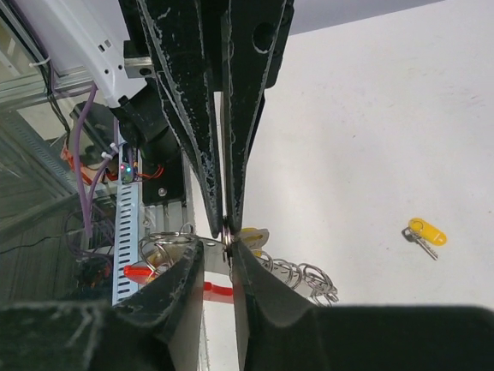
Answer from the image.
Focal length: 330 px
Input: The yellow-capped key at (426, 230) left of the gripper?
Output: no
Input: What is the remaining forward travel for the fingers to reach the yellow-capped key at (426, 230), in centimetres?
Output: around 17 centimetres
